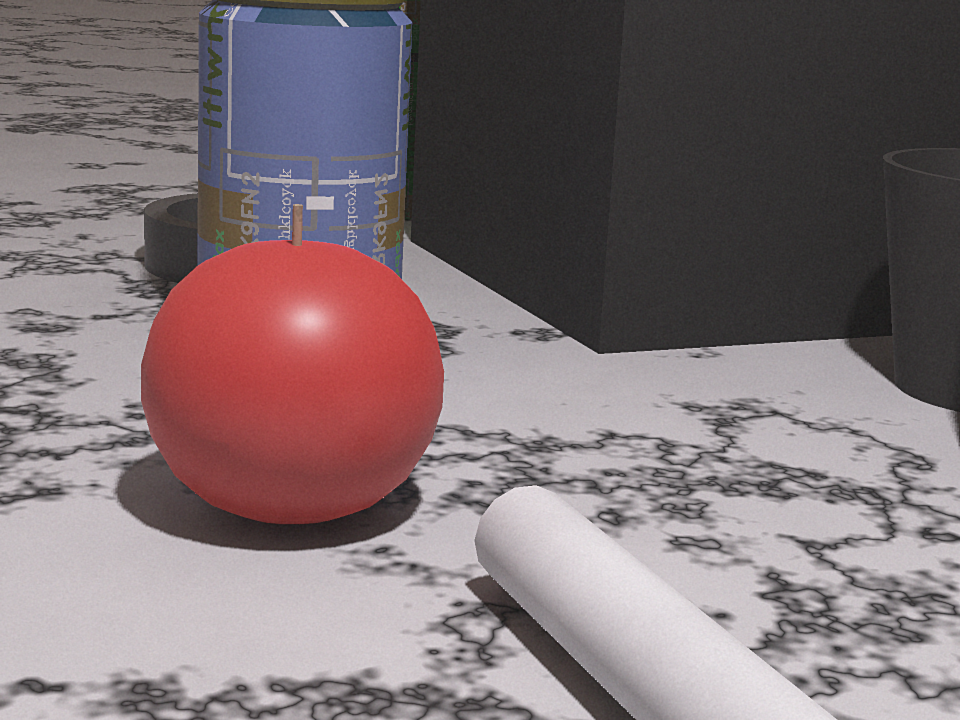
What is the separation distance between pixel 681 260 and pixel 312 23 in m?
0.162

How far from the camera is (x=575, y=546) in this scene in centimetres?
35.2

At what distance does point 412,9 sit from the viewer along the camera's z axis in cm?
79.6

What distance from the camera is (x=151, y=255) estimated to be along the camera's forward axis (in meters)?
0.681

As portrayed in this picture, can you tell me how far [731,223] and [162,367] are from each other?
273 mm

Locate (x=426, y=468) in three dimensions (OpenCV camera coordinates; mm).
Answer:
(-15, 31, 469)

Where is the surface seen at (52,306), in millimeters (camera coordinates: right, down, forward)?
(-163, -20, 623)

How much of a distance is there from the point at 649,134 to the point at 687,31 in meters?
0.038

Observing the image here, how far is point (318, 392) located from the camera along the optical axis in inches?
15.17

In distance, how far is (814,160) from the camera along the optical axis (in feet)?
2.006

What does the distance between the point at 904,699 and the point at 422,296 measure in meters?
0.357

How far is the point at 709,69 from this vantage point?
584 millimetres

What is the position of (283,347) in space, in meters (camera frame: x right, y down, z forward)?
(-0.046, -0.003, 0.385)

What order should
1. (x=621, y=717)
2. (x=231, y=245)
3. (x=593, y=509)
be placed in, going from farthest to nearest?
1. (x=231, y=245)
2. (x=593, y=509)
3. (x=621, y=717)

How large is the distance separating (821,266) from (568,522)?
0.293 meters

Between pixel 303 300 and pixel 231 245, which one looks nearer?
pixel 303 300

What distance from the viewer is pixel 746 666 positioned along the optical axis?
0.299 metres

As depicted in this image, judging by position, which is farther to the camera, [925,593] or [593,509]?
[593,509]

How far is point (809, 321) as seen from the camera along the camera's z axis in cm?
63.1

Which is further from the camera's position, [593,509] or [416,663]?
[593,509]

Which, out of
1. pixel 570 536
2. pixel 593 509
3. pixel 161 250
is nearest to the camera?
pixel 570 536

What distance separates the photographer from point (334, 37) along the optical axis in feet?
1.769
